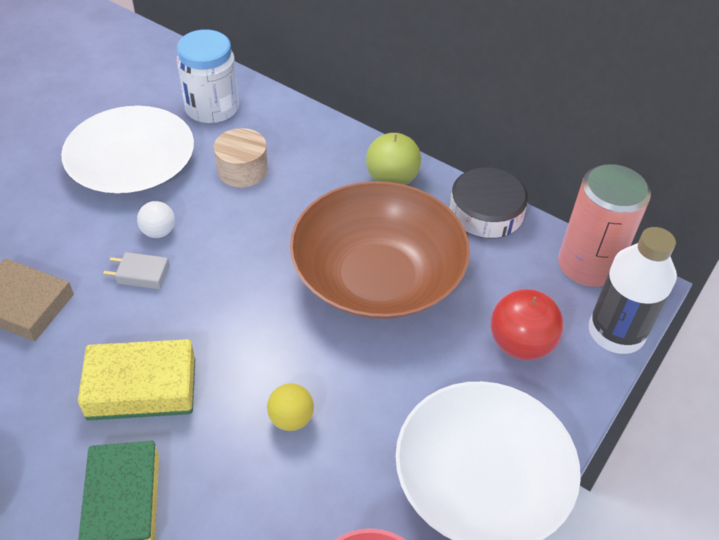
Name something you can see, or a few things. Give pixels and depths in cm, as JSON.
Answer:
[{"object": "ball", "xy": [156, 219], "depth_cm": 87.6}, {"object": "can", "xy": [602, 222], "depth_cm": 80.0}]

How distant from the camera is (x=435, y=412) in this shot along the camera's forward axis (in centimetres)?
75.1

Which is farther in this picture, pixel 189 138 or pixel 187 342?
pixel 189 138

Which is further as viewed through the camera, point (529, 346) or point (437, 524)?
point (529, 346)

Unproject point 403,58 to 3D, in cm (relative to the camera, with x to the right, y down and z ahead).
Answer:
(6.1, -29.6, 115.4)

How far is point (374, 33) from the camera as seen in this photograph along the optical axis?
1156 mm

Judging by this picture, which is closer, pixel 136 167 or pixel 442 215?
pixel 442 215

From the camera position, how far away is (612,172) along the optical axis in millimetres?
813

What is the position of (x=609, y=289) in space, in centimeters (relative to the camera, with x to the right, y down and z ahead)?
(23.7, 1.8, 78.1)

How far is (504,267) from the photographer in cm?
89.1

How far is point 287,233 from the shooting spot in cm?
91.4

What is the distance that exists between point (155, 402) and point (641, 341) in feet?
1.542

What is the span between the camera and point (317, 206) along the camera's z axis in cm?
88.1

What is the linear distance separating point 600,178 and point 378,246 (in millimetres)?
243

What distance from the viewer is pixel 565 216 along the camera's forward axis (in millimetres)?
1159

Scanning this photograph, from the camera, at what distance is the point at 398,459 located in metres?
0.705

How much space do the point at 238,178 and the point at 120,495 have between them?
39.8 cm

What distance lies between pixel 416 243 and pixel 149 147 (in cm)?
35.0
